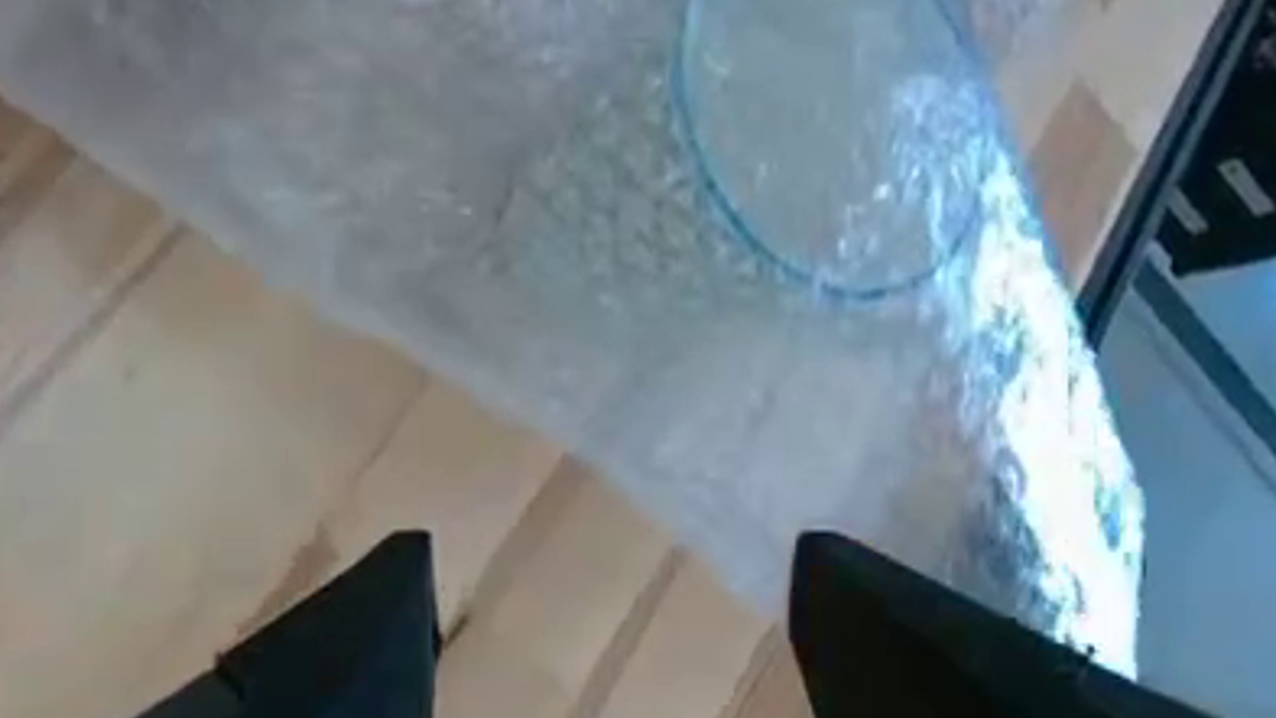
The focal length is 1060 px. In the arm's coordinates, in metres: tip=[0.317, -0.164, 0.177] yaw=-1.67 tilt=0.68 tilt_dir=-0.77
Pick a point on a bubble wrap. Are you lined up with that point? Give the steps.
Bubble wrap: pixel (534, 69)
Going straight down, the gripper lands at: (262, 586)
Offset right in the image ~ 0.072 m
Offset up in the image ~ 0.152 m
Image right, in the arm's axes = (cos(yaw), sin(yaw)) = (cos(-1.67), sin(-1.67)) = (-0.099, -0.995)
Image up, in the arm's axes = (-sin(yaw), cos(yaw)) = (0.995, -0.099)
Move = offset right * image right + offset up * image up = 0.072 * (-0.099, -0.995) + 0.152 * (0.995, -0.099) = (0.144, -0.087) m
New position = tip + move = (0.317, -0.164) + (0.144, -0.087) = (0.461, -0.251) m
Distance to move = sqrt(0.144**2 + (-0.087)**2) = 0.168 m
Lined up (within 0.02 m)? 0.168 >= 0.02, so no
